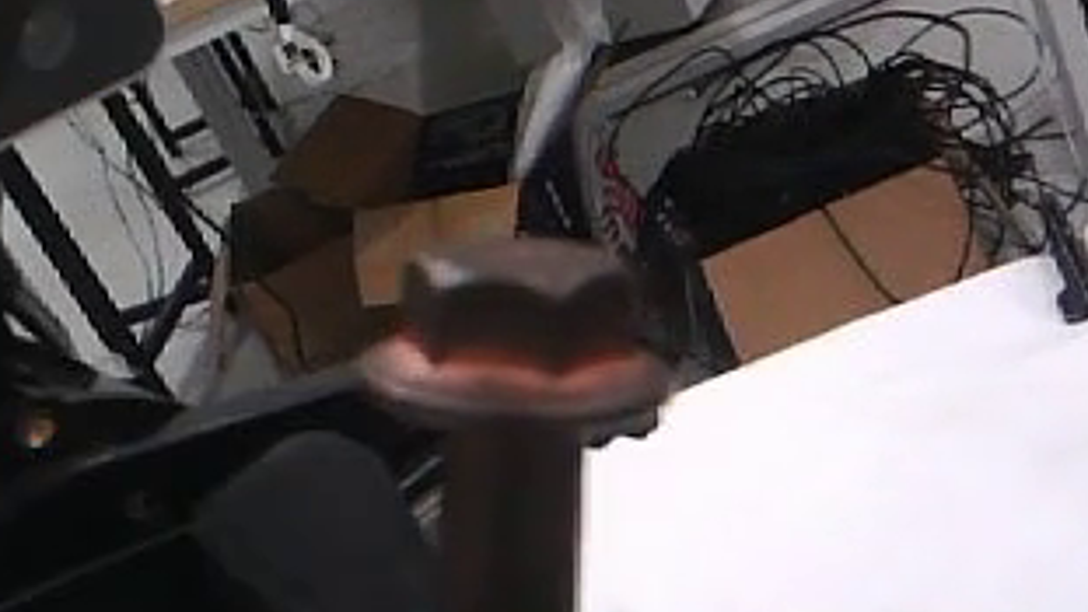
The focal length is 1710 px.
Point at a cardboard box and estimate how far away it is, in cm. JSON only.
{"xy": [900, 239], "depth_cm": 196.0}
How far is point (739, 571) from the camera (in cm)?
59.0
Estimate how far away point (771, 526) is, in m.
0.602
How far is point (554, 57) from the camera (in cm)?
188.8
